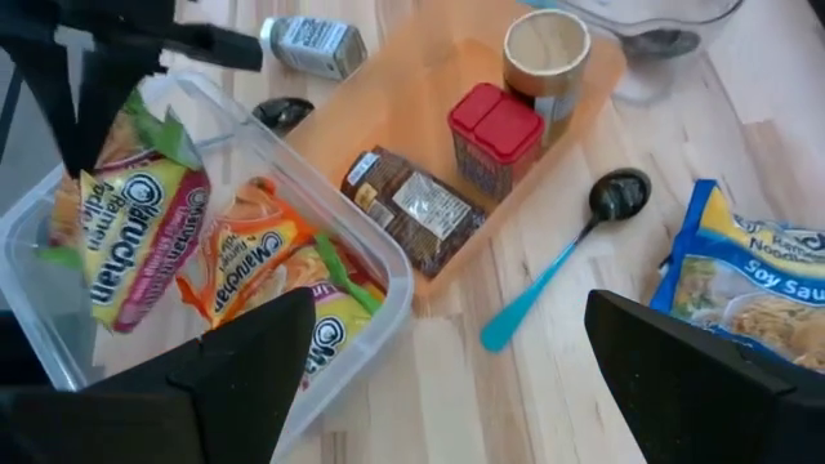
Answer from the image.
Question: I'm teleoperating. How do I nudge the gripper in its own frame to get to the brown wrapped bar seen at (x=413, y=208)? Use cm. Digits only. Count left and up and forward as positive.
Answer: (1.0, -5.7, 26.8)

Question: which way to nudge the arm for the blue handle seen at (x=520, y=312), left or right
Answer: right

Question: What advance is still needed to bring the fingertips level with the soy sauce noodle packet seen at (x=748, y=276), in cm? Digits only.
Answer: 15.7

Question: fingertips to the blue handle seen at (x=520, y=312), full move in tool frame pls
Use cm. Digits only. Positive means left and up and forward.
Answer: (-7.7, -12.4, 19.9)

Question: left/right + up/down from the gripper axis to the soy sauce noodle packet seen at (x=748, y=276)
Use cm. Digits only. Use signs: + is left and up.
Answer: (-21.7, -7.1)

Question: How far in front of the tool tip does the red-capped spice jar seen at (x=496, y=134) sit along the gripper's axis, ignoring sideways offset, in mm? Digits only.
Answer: 217

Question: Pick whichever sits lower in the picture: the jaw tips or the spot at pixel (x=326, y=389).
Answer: the spot at pixel (x=326, y=389)

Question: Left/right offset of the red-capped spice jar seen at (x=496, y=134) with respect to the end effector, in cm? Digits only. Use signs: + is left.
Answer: -5.1

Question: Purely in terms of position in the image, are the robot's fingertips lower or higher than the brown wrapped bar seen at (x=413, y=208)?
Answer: lower

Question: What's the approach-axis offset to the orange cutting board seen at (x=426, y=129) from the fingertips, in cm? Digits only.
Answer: 33.3

